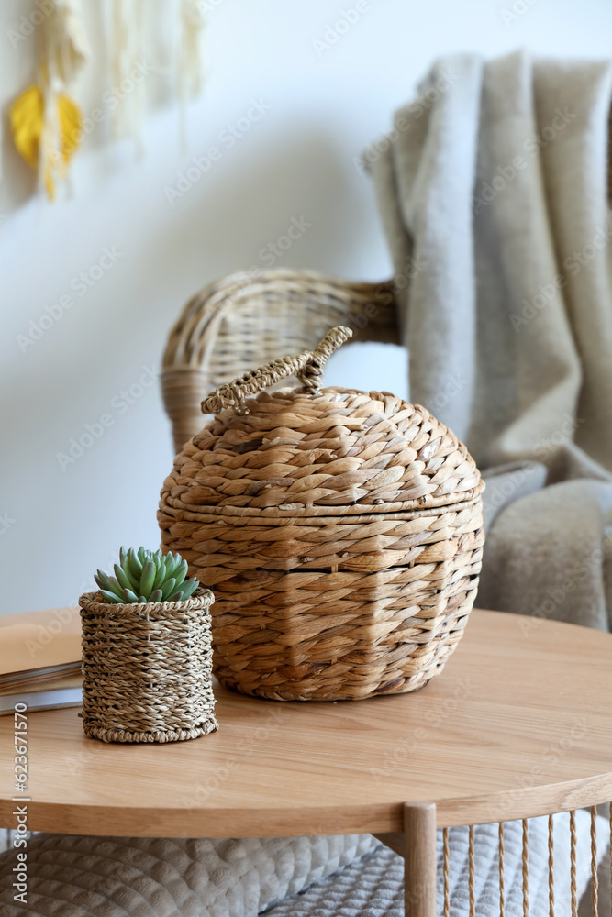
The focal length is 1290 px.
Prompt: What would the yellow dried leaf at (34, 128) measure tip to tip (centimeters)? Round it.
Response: 15 centimeters

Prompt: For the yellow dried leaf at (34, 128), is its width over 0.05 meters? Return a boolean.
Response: True

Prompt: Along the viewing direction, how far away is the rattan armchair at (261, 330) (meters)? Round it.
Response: 1.73 meters

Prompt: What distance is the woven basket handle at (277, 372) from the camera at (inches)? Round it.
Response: 40 inches

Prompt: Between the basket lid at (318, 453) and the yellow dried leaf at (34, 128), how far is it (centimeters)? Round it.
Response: 88 centimeters

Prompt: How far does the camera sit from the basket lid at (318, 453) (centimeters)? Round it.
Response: 99 centimeters

